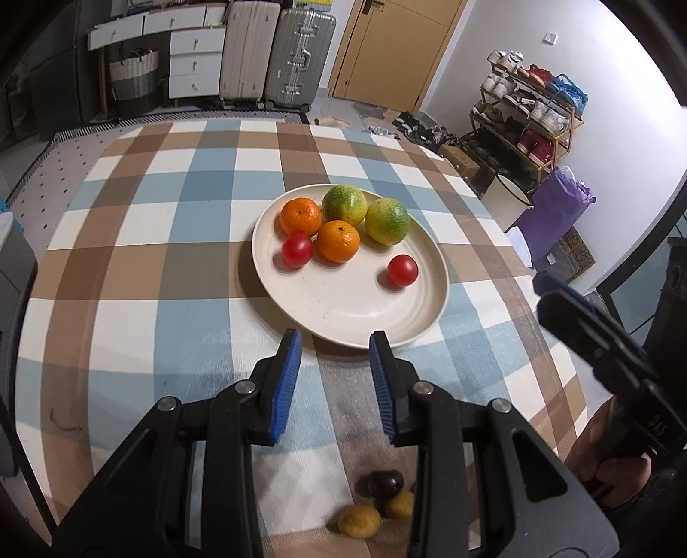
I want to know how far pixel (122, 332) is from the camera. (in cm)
16.4 centimeters
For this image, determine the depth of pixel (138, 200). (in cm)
24.9 centimeters
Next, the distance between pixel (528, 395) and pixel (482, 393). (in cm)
8.5 centimeters
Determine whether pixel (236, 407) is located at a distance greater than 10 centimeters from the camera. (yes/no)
no
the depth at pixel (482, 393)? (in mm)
218 millimeters
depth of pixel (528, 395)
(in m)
0.227 meters
